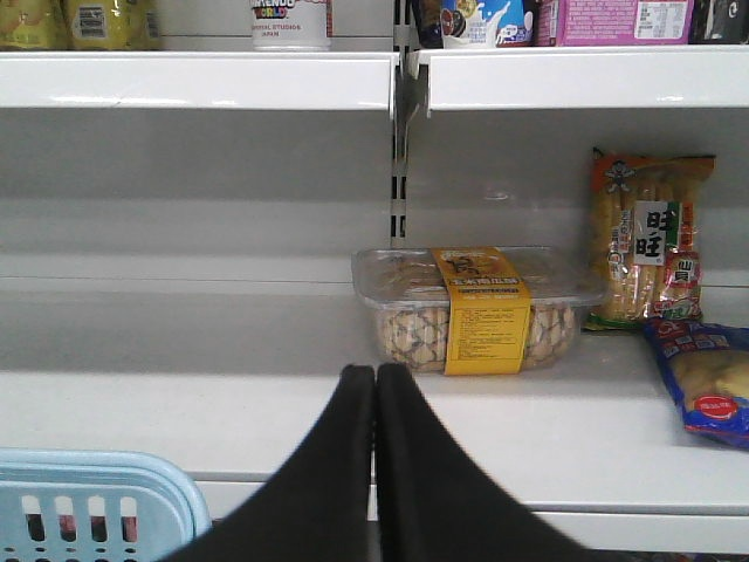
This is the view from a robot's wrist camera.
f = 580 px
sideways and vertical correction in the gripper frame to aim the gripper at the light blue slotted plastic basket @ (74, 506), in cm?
left: 15.9 cm / down: 16.4 cm
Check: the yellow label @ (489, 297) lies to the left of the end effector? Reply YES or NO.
NO
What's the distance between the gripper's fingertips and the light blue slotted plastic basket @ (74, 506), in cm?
about 27.1 cm
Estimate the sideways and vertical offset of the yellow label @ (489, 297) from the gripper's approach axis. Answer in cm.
right: 10.8 cm / down: 14.3 cm
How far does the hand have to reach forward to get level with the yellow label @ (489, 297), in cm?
about 36.7 cm
